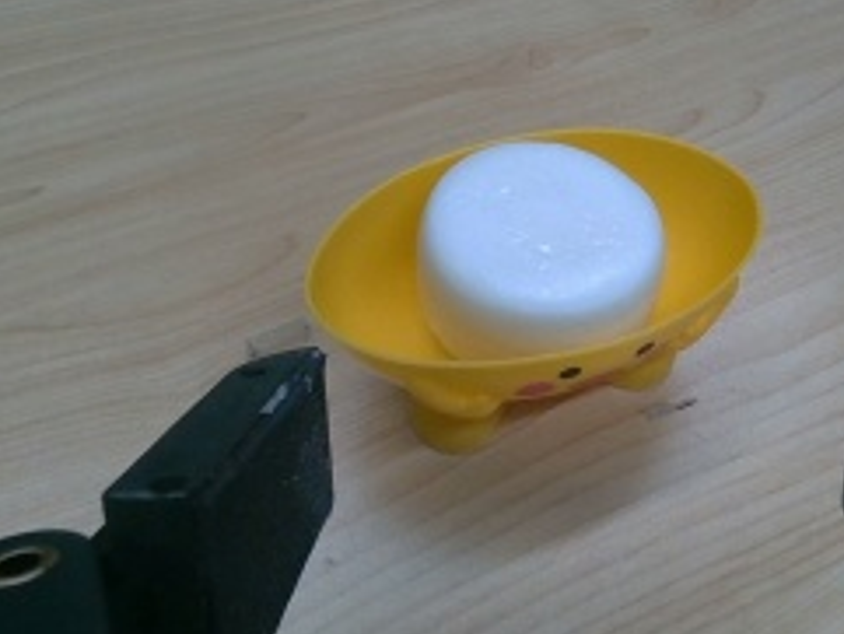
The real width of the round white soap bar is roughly 0.06 m.
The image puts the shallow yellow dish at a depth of 0.21 m.
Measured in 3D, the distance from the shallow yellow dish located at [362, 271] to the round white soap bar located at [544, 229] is 0.05 m.
